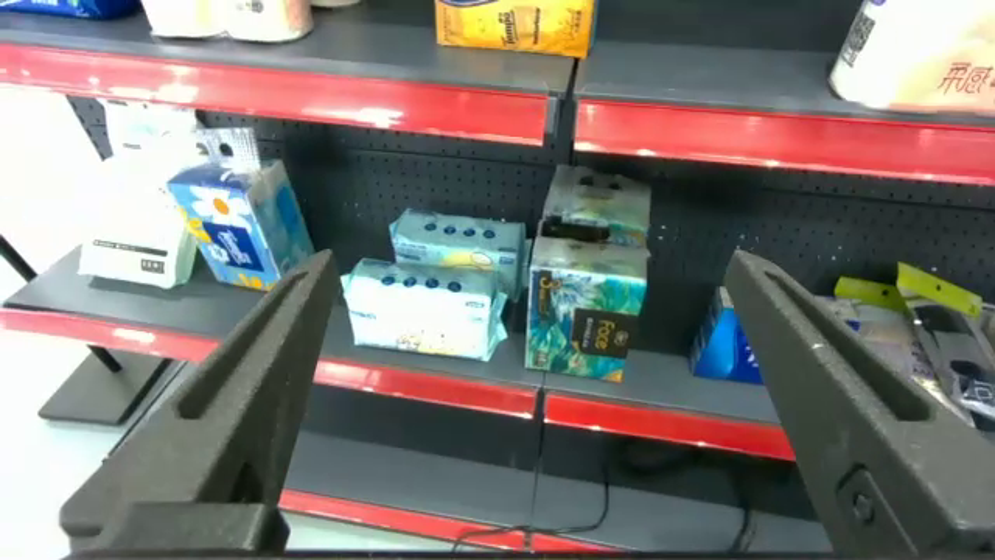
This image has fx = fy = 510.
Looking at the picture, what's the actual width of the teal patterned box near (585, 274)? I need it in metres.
0.131 m
